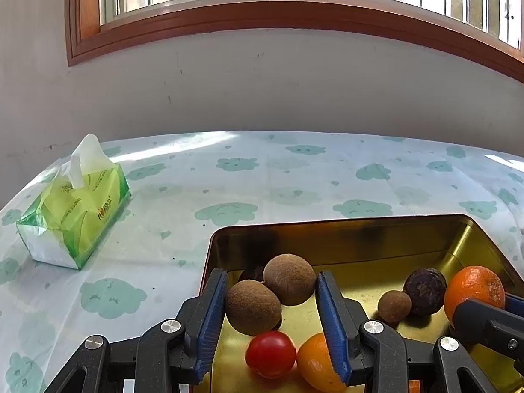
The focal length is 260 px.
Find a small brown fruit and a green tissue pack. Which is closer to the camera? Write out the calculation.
Small brown fruit: at (289, 276), depth ≈ 11.4 cm
Green tissue pack: at (63, 225), depth ≈ 19.4 cm
Compare the depths: 11.4 < 19.4
Closer: small brown fruit
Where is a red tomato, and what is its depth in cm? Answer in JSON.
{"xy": [270, 353], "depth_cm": 13.5}
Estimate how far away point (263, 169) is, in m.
0.379
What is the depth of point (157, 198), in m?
0.317
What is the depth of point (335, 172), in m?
0.373
